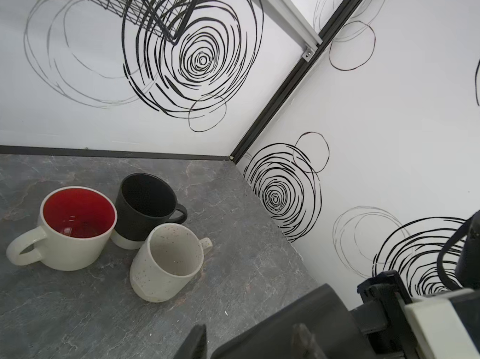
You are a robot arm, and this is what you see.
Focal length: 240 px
If a text caption were centered exactly between the red-lined mug near x=79, y=215 and the speckled mug near x=168, y=259, on which side of the caption would the red-lined mug near x=79, y=215 be: left or right? Answer: left
If the robot turns its camera a little to the left, does the red-lined mug near x=79, y=215 move toward the middle of the view? Answer: yes
